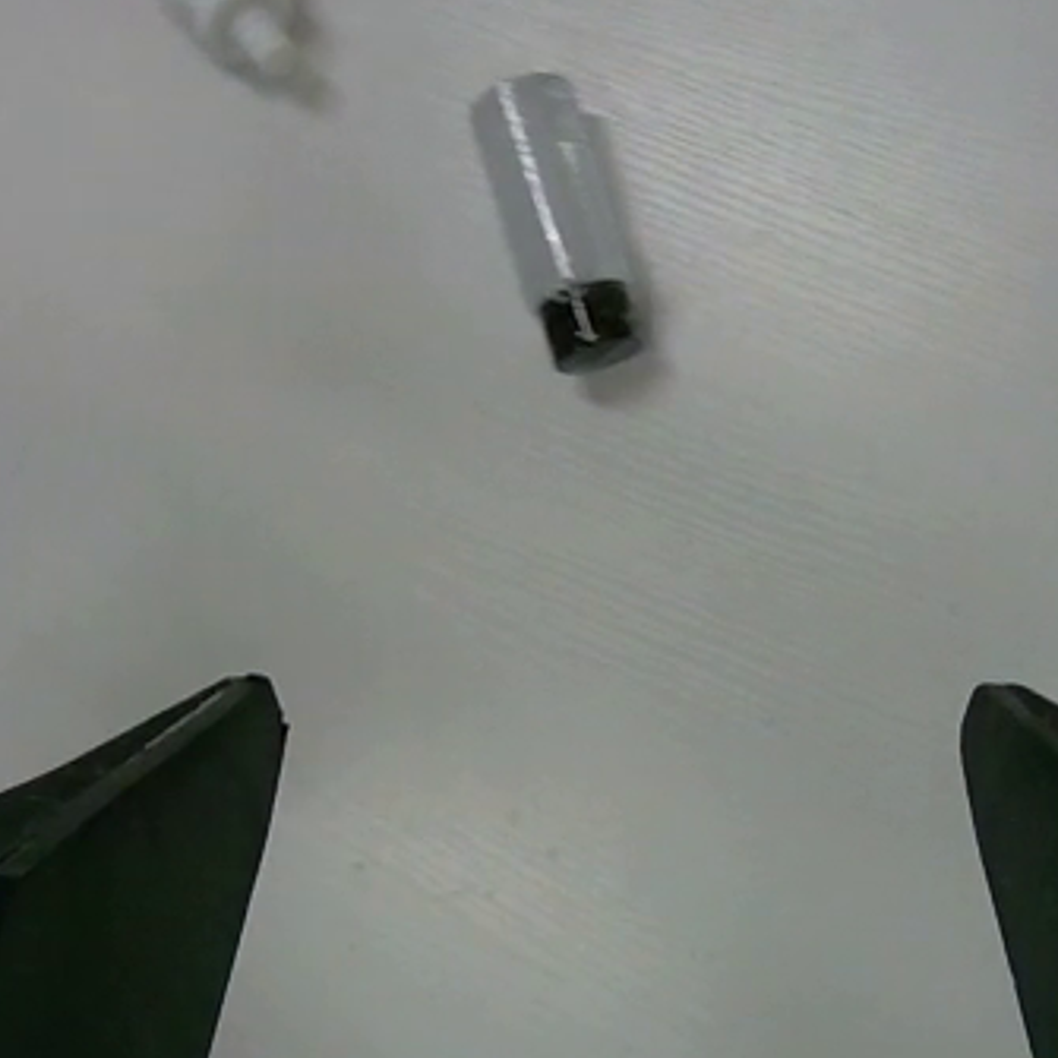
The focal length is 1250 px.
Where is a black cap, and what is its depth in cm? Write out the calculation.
Location: (585, 323)
Endpoints: (548, 340), (632, 312)
Size in pixels = sqrt((632 - 548)^2 + (340 - 312)^2) = 89 px
True size ≈ 2.7 cm
Distance = focal length * true size / size in pixels = 1250 * 2.7 / 89 = 37.9 cm
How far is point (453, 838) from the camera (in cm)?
41.7
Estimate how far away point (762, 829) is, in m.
0.39
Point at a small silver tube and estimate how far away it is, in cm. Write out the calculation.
Location: (544, 156)
Endpoints: (520, 76), (607, 363)
Size in pixels = sqrt((607 - 520)^2 + (363 - 76)^2) = 300 px
True size ≈ 9.6 cm
Distance = focal length * true size / size in pixels = 1250 * 9.6 / 300 = 40.0 cm
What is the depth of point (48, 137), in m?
0.48
